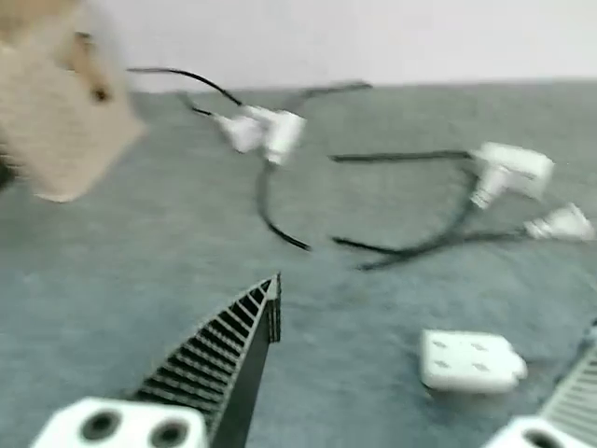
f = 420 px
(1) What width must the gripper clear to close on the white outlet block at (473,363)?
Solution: 3.3 cm
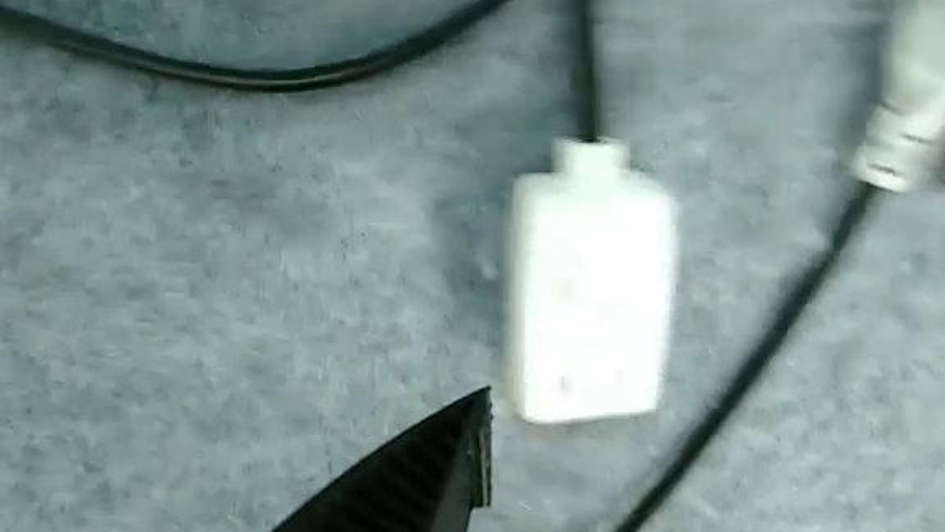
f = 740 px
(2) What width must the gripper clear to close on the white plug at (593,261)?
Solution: 3.3 cm
